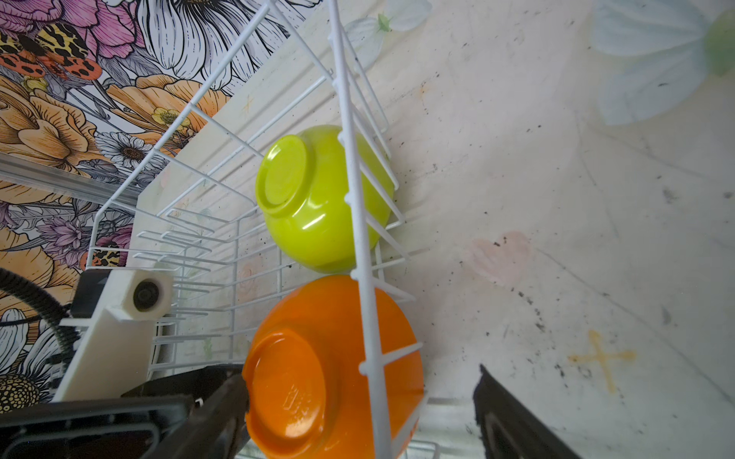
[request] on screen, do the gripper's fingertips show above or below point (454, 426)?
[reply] The gripper's fingertips appear above point (454, 426) in the 2D image.
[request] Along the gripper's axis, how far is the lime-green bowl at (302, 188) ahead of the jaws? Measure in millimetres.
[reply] It's 96 millimetres.
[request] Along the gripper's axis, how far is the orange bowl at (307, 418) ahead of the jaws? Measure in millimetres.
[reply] It's 6 millimetres.
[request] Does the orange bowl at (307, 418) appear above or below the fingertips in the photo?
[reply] The orange bowl at (307, 418) appears below the fingertips in the photo.
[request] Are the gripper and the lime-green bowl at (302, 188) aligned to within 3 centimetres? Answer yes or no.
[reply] No
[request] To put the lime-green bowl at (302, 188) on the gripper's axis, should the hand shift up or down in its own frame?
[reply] It's up in the gripper's frame.
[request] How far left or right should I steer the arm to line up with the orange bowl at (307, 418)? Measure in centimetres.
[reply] My estimate is 2.2 centimetres to the left.
